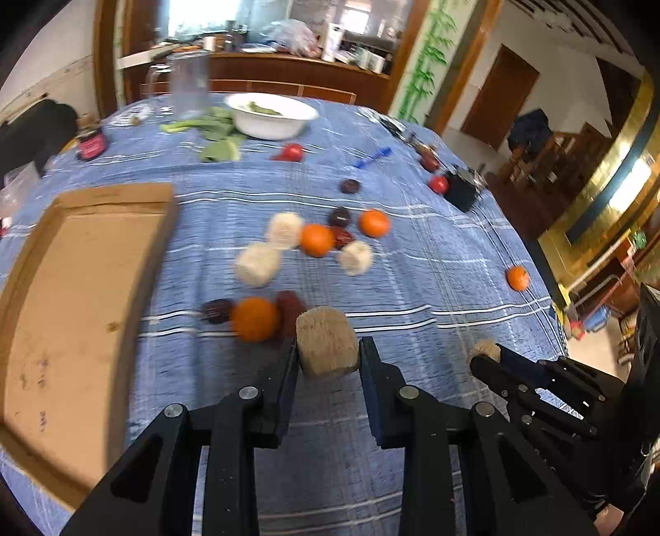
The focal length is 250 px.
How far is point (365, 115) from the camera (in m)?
0.512
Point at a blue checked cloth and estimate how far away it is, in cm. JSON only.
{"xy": [434, 292], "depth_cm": 25.3}
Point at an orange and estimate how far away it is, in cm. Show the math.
Pixel: (255, 317)
Edge pixels: (254, 297), (254, 342)
Apparent size = 342 - 297 = 45 px
Actual size: about 3.2 cm
Depth = focal length * actual size / apparent size = 250 * 3.2 / 45 = 17.8 cm
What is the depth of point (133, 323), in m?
0.149
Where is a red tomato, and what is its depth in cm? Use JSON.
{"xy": [438, 183], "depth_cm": 36.6}
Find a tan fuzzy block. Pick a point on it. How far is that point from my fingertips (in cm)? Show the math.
Where the fingertips would meet: pixel (328, 343), depth: about 13.1 cm
Tan fuzzy block: pixel (326, 337), depth: about 10.8 cm
Forward = object depth - fingertip depth = 10.8 - 13.1 = -2.3 cm
Right of the fingertips: about -0.1 cm
Down from the fingertips: about -0.8 cm
Total distance = sqrt(forward^2 + right^2 + down^2) = sqrt((-2.3)^2 + (-0.1)^2 + (-0.8)^2) = 2.4 cm
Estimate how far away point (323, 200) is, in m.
0.299
